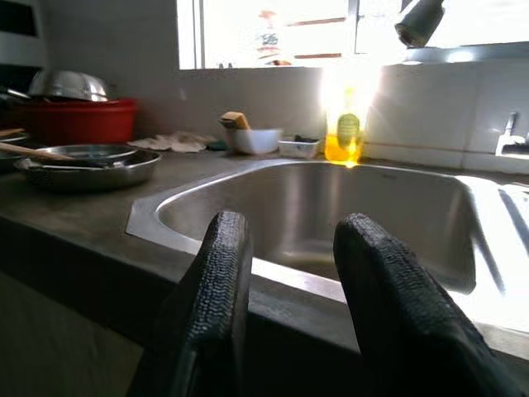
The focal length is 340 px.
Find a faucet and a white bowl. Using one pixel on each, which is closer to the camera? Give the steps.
Faucet: pixel (511, 145), depth ≈ 48.3 cm
White bowl: pixel (245, 141), depth ≈ 70.3 cm
Comparison: 48.3 < 70.3
Answer: faucet
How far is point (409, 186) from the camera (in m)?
0.60
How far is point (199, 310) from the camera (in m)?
0.06
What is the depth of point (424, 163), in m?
0.64
